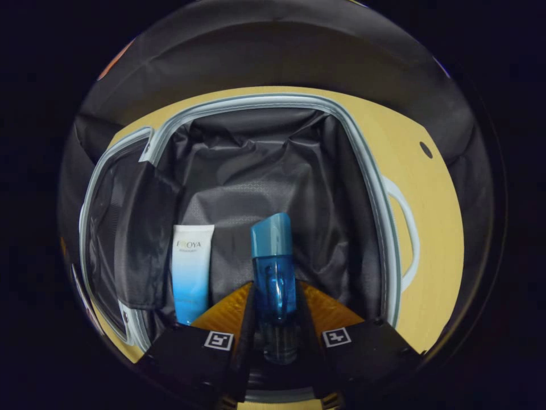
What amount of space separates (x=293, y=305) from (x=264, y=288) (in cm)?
2.5

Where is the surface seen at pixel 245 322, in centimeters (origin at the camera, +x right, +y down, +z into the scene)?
(-1.5, 7.2, 8.2)

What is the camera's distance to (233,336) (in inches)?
2.51

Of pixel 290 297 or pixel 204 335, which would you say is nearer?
pixel 204 335

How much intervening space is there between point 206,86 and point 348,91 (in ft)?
1.280

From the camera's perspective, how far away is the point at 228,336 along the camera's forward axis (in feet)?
0.204

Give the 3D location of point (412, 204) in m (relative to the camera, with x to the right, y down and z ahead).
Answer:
(0.247, -0.009, 0.264)

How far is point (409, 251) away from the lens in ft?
0.757

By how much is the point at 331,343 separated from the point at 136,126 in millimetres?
521

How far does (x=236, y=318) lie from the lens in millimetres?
85

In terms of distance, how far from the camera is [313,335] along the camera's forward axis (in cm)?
6.7

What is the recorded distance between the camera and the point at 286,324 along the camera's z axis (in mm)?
103

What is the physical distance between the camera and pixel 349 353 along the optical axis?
4.6 cm

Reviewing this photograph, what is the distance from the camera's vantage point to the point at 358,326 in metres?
0.064

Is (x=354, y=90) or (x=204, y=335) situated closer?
(x=204, y=335)

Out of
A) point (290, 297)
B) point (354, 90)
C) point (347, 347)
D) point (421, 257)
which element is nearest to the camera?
point (347, 347)

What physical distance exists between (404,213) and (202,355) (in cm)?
33.1
